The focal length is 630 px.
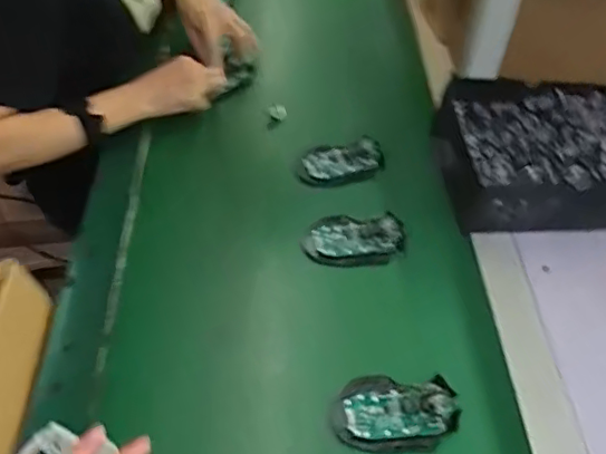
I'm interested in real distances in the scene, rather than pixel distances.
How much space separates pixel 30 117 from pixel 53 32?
0.658 ft

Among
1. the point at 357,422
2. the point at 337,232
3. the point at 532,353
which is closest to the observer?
the point at 357,422

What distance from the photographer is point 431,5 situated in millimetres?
1068

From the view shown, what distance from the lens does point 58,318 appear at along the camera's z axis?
2.101 ft

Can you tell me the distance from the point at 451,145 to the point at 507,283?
0.17 m

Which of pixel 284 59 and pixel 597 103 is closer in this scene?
pixel 597 103

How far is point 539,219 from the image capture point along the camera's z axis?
2.357 feet

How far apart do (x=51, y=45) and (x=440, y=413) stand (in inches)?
28.31

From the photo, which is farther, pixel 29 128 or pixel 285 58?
pixel 285 58

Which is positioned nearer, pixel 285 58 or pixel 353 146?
pixel 353 146

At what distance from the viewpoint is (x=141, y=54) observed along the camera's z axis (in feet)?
3.20

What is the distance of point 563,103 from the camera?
0.80 metres

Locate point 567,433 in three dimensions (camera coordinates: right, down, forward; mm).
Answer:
(247, 193, 581)

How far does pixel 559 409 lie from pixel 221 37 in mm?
714

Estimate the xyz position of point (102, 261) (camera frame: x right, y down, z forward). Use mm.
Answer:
(-211, 36, 675)

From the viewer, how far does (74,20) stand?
872mm

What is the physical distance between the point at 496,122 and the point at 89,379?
21.91 inches

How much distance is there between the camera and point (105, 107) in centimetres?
77.6

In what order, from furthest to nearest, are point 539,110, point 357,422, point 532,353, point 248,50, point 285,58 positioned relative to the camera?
point 285,58 > point 248,50 > point 539,110 > point 532,353 > point 357,422

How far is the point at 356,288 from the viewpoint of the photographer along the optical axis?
69.6 cm

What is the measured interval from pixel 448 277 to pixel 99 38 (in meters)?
0.60

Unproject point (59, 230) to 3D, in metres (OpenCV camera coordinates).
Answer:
(-0.414, 0.006, 1.098)

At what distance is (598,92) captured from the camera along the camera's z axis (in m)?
0.81
